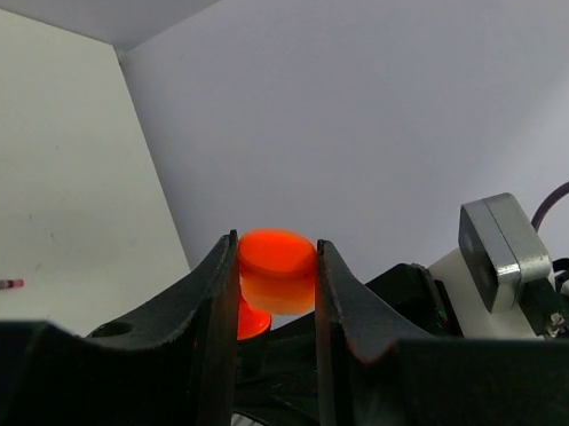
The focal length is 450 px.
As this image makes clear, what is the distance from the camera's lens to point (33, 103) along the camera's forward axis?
2.047ft

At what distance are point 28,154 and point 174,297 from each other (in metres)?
0.594

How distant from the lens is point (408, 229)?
752mm

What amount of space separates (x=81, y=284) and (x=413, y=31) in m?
0.626

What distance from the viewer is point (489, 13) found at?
2.188ft

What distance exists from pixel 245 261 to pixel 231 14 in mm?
768

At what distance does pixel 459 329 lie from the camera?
0.218m

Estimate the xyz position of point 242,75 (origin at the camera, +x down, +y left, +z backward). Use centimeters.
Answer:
(-25.1, 7.7, -80.9)

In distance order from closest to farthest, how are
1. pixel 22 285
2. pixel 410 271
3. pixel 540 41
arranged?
pixel 410 271, pixel 22 285, pixel 540 41

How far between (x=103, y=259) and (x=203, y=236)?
0.245m

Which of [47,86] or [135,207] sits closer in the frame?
[47,86]

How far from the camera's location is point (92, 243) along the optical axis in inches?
25.45

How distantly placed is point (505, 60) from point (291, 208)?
0.426 metres

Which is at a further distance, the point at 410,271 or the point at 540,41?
the point at 540,41

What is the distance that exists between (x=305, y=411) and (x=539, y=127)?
0.628 meters

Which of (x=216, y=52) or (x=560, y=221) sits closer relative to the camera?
(x=560, y=221)

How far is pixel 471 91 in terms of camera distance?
2.271 ft

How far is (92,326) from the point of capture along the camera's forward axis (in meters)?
0.603

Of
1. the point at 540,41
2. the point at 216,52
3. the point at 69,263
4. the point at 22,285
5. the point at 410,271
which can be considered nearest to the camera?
the point at 410,271

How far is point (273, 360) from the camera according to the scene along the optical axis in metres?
0.235

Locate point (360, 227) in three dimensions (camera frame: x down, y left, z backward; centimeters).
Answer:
(2.4, -13.1, -77.7)

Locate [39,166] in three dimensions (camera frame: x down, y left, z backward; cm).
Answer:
(-6.2, 32.6, -60.1)

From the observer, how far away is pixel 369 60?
735 millimetres
